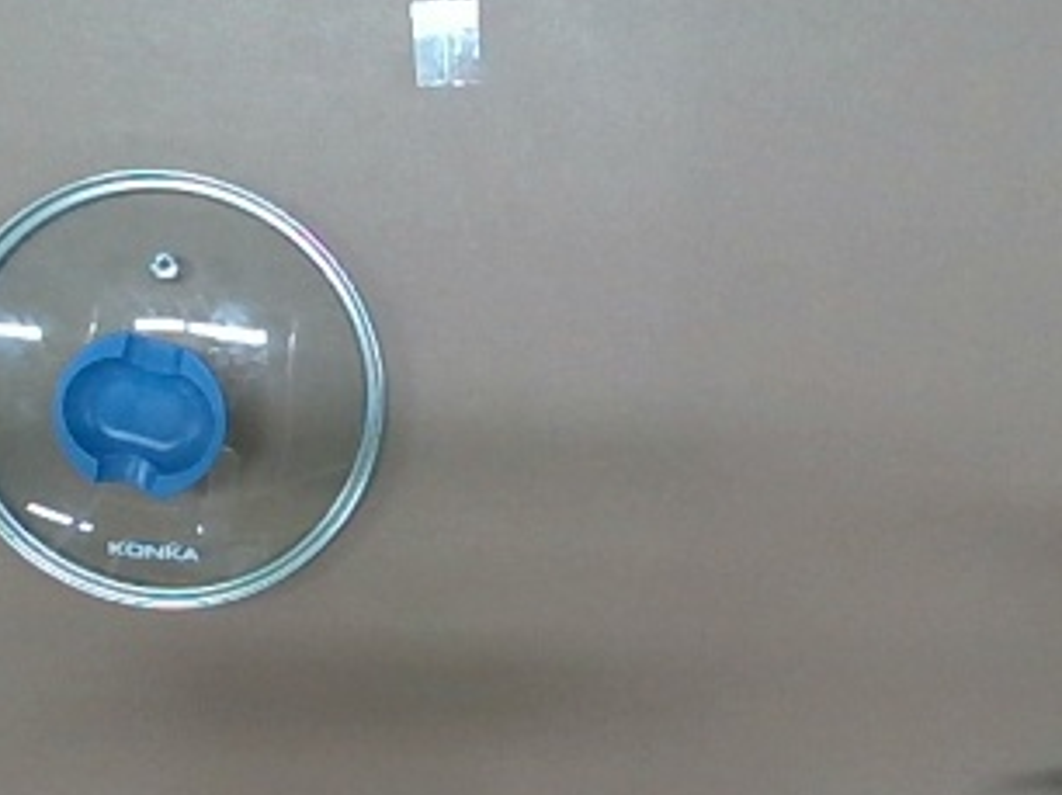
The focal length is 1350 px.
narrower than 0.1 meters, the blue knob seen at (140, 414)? Yes.
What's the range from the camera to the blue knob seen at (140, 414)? 47.4 centimeters.
